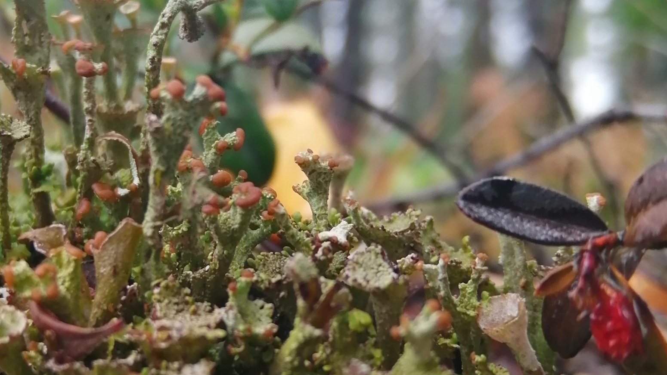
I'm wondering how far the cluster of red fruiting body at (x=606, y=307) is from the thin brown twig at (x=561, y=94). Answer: Around 64 mm.
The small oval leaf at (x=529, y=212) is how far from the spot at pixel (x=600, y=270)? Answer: Around 9 mm.
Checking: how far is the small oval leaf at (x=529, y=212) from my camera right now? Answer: Around 113 mm.
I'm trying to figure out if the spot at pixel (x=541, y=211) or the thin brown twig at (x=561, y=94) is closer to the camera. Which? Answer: The spot at pixel (x=541, y=211).
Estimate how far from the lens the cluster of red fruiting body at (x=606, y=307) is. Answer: Around 108 mm.
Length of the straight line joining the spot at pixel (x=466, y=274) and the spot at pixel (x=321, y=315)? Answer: Around 24 mm.
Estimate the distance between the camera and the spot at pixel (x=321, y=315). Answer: Around 101 mm.
